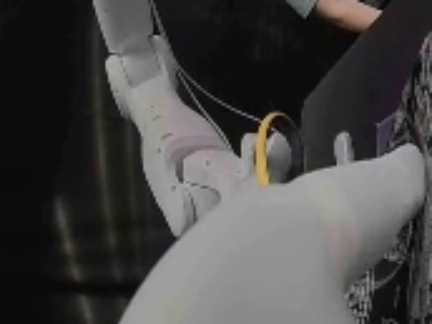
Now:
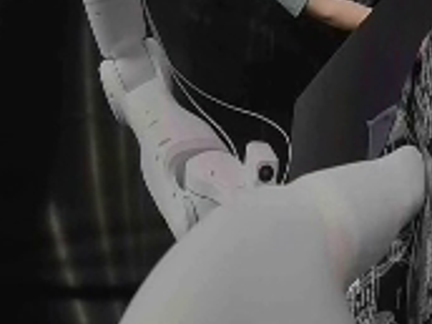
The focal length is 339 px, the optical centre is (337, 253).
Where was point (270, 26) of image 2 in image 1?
[278, 26]
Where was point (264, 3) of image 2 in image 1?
[273, 3]
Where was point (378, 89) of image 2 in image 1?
[386, 92]
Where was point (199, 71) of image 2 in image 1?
[206, 70]
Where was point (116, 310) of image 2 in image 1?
[120, 305]
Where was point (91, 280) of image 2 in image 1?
[97, 275]
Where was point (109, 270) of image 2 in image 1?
[115, 265]
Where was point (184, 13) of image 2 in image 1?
[193, 12]
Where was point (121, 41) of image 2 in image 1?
[128, 38]
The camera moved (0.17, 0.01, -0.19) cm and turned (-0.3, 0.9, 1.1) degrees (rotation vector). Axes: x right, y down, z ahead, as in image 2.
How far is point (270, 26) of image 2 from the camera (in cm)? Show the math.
In image 1: (278, 26)
Lens distortion: too large to triangulate
Depth ~ 139.3 cm
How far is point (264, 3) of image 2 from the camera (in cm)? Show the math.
In image 1: (273, 3)
Lens distortion: too large to triangulate
Depth ~ 138.5 cm
